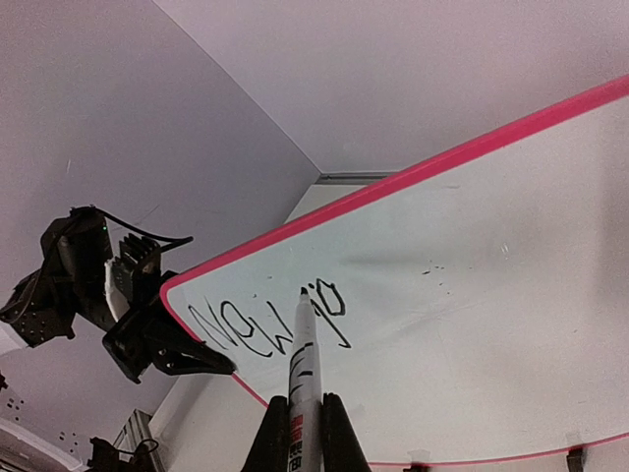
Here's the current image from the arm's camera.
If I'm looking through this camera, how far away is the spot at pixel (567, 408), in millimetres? 174
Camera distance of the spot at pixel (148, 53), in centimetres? 60
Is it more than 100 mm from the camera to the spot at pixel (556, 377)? Yes
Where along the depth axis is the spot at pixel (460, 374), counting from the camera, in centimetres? 19
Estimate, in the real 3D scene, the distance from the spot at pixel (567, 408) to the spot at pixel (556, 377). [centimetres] 5
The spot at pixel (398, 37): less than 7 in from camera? No
